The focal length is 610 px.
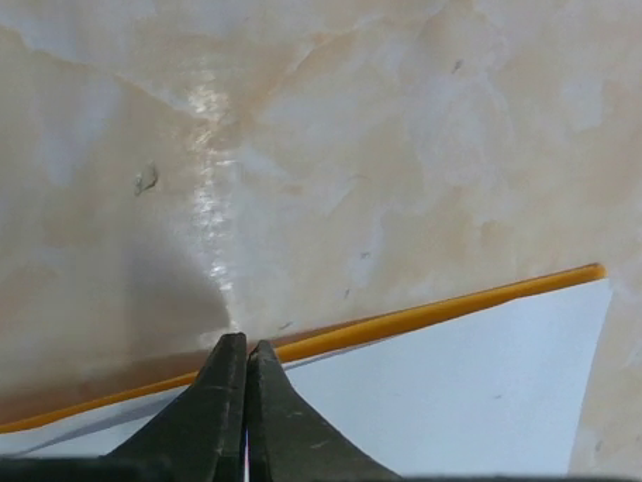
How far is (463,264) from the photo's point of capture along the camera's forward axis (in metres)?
0.190

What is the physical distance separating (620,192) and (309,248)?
0.379 ft

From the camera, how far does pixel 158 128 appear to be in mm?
131

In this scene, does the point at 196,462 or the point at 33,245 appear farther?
the point at 33,245

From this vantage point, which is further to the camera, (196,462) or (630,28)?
(630,28)

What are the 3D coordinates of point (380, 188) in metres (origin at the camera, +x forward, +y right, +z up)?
(0.166, 0.015, 0.014)

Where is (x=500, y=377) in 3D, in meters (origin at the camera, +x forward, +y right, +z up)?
(0.216, 0.061, -0.047)

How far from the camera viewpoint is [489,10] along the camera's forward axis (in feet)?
0.541

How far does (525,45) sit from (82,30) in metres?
0.117

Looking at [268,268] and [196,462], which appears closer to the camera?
[196,462]

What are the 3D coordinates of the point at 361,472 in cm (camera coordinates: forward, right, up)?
(8.1, 0.5, -3.1)

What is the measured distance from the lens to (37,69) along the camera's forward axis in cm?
11.6

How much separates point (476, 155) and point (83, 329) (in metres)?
0.116

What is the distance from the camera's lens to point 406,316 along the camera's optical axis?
0.608 feet

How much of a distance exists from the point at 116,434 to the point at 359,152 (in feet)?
0.311

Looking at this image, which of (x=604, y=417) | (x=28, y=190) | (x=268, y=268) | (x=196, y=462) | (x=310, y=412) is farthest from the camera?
(x=604, y=417)

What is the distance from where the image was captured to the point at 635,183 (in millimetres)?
216

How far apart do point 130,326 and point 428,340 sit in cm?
9.4

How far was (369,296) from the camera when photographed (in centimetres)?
17.6

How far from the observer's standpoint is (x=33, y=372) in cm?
13.4

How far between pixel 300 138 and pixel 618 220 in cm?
12.7

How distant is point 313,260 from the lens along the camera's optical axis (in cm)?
16.2

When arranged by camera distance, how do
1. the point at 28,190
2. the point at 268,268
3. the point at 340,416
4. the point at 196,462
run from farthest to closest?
the point at 340,416 → the point at 268,268 → the point at 28,190 → the point at 196,462
